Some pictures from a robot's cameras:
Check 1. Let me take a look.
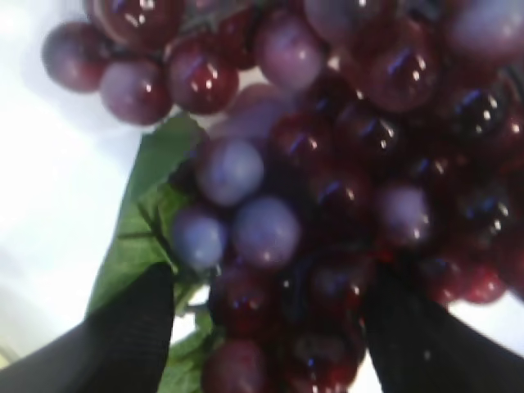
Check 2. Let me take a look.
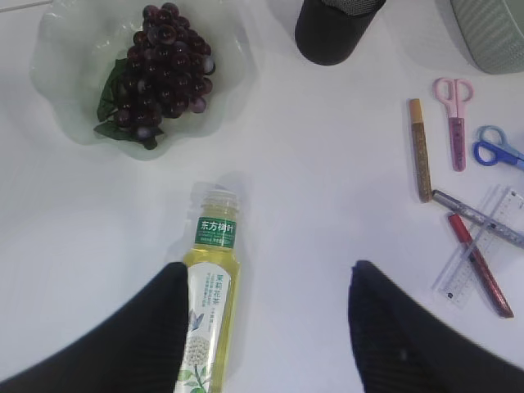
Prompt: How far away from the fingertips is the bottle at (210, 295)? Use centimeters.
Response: 27.5 centimeters

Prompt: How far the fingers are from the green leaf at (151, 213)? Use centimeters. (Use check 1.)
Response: 4.2 centimeters

